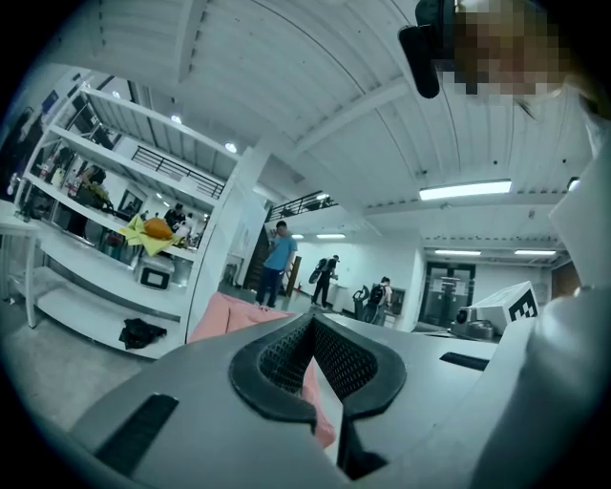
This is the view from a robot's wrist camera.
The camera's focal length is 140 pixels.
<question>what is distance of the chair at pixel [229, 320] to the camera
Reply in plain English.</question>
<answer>The distance from the camera to the chair at pixel [229, 320] is 2.3 feet.</answer>
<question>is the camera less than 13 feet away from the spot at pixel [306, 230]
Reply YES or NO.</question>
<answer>NO</answer>
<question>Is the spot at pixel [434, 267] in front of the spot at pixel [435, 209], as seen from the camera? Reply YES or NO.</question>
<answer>NO</answer>
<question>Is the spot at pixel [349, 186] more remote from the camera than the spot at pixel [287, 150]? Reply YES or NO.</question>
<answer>YES</answer>
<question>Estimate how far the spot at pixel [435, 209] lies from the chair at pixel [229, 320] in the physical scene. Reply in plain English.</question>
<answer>From the chair at pixel [229, 320] to the spot at pixel [435, 209] it is 9.8 feet.</answer>
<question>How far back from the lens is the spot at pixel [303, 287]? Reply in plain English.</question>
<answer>The picture puts the spot at pixel [303, 287] at a depth of 15.7 feet.</answer>
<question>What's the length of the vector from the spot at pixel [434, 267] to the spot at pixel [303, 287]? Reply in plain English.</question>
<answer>The spot at pixel [303, 287] lies at a distance from the spot at pixel [434, 267] of about 15.6 feet.</answer>
